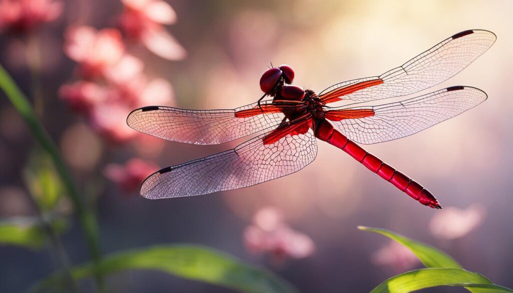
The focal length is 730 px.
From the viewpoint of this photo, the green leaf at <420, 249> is 0.146 m away.
